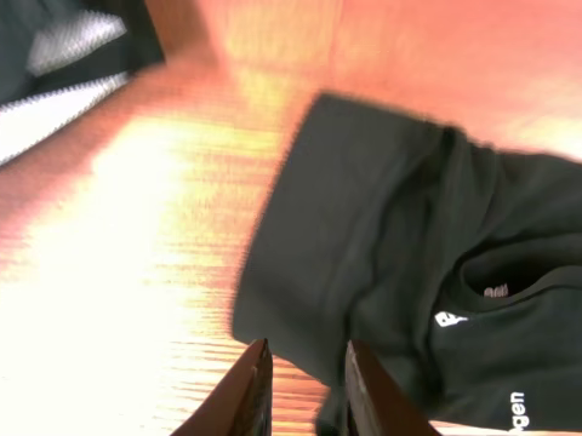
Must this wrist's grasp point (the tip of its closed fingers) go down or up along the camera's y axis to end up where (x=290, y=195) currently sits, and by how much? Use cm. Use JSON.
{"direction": "up", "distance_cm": 4.8}

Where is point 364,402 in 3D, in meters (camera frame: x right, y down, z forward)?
(0.013, 0.033, 0.069)

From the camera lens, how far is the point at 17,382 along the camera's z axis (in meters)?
0.247

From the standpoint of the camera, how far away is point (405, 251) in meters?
0.252

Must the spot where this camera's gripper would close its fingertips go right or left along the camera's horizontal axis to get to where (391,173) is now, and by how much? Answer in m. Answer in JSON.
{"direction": "right", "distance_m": 0.059}

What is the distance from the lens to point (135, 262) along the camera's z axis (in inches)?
9.53

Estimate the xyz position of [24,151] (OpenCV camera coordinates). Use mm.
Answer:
(-150, -37, 229)

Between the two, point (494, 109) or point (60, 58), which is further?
point (494, 109)

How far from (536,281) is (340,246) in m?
0.138

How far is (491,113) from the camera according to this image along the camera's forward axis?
24.5 centimetres

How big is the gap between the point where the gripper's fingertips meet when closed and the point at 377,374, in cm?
2.6

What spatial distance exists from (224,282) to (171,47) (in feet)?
0.464

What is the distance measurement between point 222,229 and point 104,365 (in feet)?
0.370

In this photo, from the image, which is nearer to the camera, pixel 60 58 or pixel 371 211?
pixel 60 58

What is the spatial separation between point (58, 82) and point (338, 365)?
22.0cm

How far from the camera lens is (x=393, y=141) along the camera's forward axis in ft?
0.794

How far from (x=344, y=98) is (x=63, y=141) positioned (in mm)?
164

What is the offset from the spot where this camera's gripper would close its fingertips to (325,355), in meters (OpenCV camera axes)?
(0.019, 0.056, 0.161)

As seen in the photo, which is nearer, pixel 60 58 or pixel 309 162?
pixel 60 58

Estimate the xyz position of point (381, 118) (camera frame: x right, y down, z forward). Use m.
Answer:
(0.056, -0.062, 0.240)

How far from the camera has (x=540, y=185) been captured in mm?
250

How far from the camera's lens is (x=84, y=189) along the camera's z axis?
23.4cm

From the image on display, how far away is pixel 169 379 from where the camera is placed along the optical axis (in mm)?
254

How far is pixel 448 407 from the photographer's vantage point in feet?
0.863

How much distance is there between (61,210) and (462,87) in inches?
9.98
